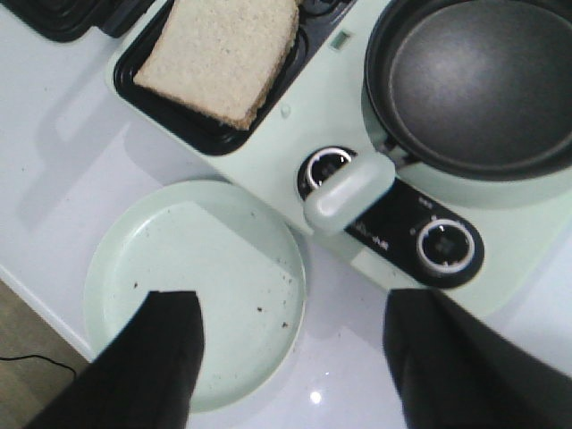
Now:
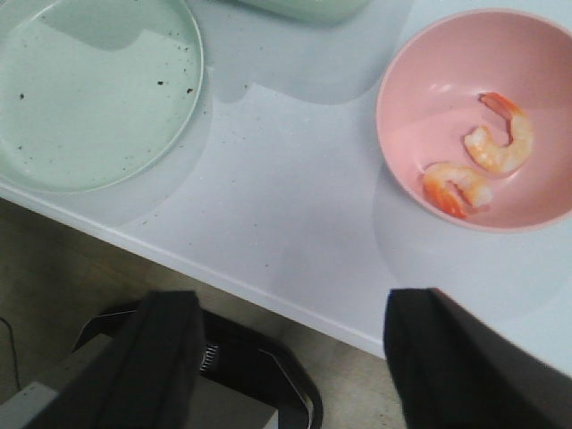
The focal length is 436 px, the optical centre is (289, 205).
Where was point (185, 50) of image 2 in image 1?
[289, 281]
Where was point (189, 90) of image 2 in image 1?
[284, 324]
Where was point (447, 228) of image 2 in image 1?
out of view
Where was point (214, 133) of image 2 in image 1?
[299, 376]
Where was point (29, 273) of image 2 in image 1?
hidden
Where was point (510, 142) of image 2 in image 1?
out of view
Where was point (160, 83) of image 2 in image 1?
[259, 309]
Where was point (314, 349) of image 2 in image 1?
out of view
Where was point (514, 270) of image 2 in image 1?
out of view
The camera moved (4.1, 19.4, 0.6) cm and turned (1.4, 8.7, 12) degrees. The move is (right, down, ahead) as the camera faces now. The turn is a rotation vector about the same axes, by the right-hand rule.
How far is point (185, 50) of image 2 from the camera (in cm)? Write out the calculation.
Same point in image 1: (289, 281)
Lens distortion: small
Corrected for the turn = (289, 281) rotated by (-1.4, -8.7, -12) degrees = (240, 298)
Shift in y = 298 - 50 = 248 px
Pixels from centre = 298 - 205 = 93 px
Depth = (focal length * move down - pixels from centre * move ahead) / shift = (436 * 19.4 - 93 * 0.6) / 248 = (8458.4 - 55.8) / 248 = 8402.6 / 248 = 33.9 cm
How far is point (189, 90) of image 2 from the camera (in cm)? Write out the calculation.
Same point in image 1: (284, 324)
Lens distortion: small
Corrected for the turn = (284, 324) rotated by (-1.4, -8.7, -12) degrees = (244, 342)
Shift in y = 342 - 90 = 252 px
Pixels from centre = 342 - 205 = 137 px
Depth = (focal length * move down - pixels from centre * move ahead) / shift = (436 * 19.4 - 137 * 0.6) / 252 = (8458.4 - 82.2) / 252 = 8376.2 / 252 = 33.2 cm
